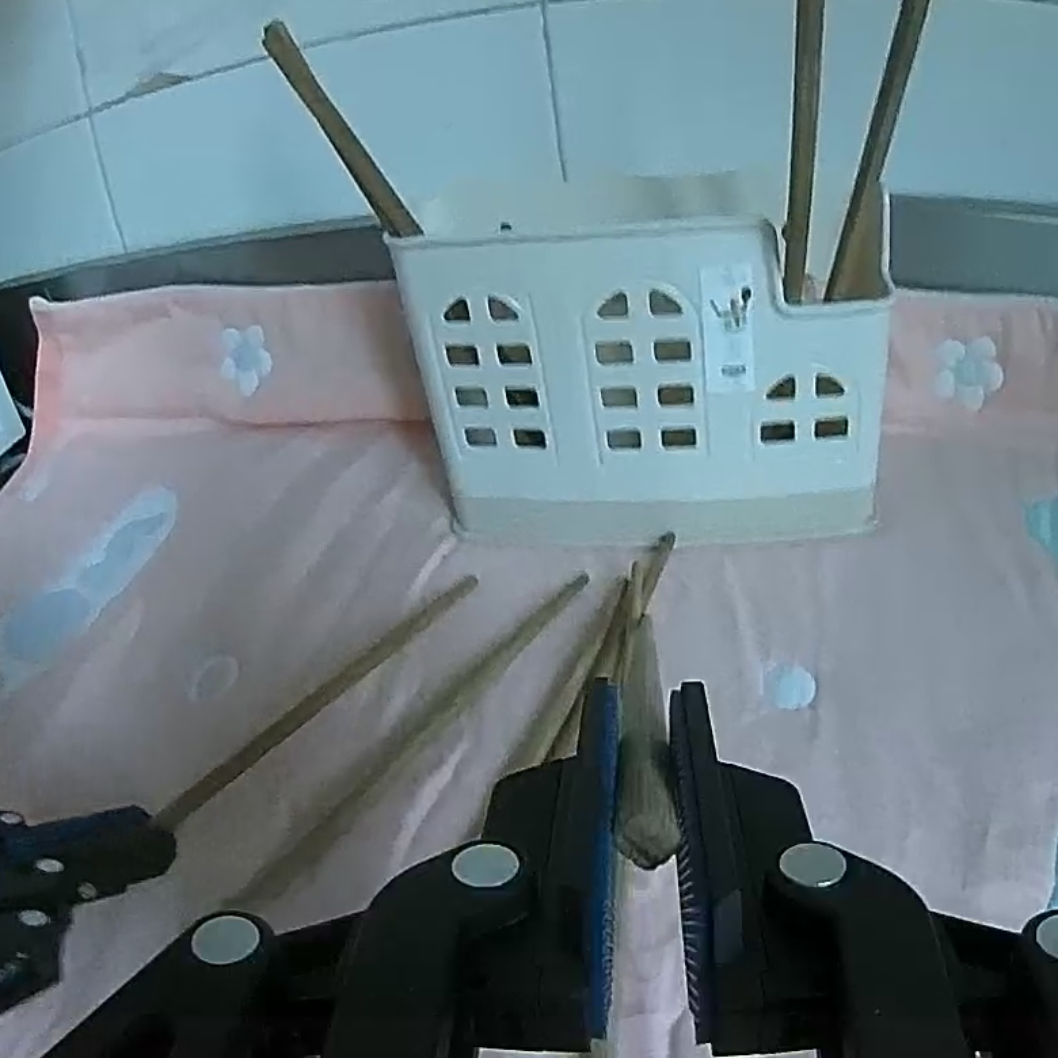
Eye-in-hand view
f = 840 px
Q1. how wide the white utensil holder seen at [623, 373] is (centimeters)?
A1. 18.6 cm

